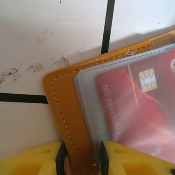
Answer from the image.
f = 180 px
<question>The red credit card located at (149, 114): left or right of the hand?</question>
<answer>Right, I think.</answer>
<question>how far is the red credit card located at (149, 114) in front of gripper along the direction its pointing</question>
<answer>The red credit card located at (149, 114) is 9 mm ahead.</answer>
